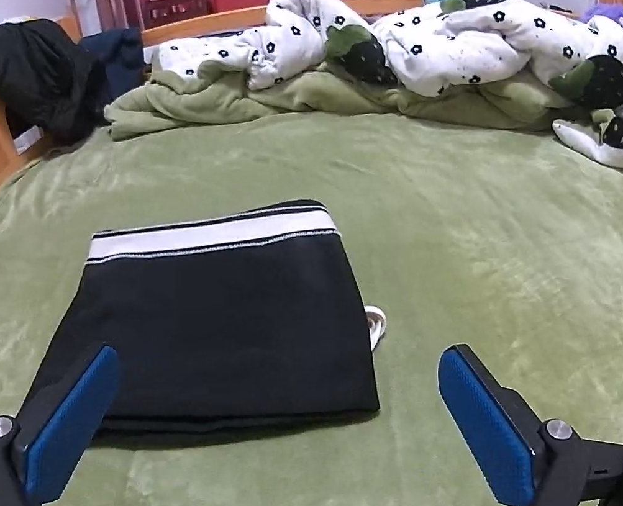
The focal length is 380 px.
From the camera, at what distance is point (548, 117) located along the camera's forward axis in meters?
0.69

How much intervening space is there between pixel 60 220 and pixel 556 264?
31.96 inches

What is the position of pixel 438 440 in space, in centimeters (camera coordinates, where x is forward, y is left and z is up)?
(27.5, -10.7, -15.3)

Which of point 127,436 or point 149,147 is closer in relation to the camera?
point 127,436

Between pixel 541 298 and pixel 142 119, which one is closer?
pixel 541 298

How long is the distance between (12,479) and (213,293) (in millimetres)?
326

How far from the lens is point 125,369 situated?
11.87 inches

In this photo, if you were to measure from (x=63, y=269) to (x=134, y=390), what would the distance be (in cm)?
32.2

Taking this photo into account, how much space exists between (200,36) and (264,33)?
1.194ft

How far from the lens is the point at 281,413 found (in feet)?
0.92

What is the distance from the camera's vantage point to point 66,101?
2.761ft

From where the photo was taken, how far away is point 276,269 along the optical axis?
1.237 ft

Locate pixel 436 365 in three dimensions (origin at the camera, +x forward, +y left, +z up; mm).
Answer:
(333, -117, -104)

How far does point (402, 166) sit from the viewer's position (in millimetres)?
636

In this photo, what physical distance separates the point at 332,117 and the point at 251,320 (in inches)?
24.97

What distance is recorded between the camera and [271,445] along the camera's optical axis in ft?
0.94

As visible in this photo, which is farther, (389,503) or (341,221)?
(341,221)

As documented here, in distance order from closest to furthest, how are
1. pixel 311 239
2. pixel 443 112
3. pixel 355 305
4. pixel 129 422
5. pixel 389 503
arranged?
pixel 389 503, pixel 129 422, pixel 355 305, pixel 311 239, pixel 443 112

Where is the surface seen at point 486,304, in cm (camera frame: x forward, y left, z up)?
(38.1, -19.0, -5.6)

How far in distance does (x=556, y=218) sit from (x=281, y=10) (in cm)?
75.4

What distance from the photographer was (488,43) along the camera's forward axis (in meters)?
0.64

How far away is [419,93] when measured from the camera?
755 millimetres

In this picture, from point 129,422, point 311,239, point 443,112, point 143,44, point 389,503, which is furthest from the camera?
point 143,44
